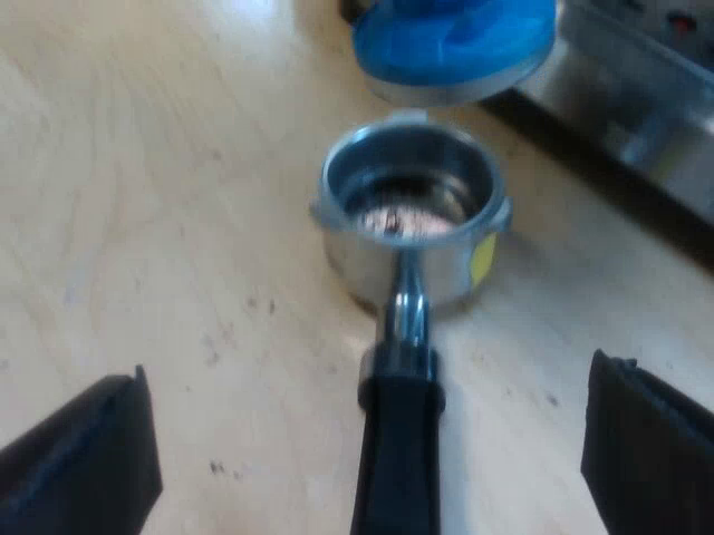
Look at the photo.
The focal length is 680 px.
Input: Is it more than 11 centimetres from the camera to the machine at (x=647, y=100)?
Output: Yes
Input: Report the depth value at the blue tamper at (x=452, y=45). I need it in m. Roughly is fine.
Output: 0.16 metres
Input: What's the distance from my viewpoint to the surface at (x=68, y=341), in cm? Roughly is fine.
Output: 23 centimetres
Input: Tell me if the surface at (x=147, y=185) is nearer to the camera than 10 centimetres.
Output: No
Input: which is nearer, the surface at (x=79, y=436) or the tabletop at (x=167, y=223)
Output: The surface at (x=79, y=436)
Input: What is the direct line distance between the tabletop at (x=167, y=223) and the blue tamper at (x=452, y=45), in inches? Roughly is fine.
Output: 5 inches
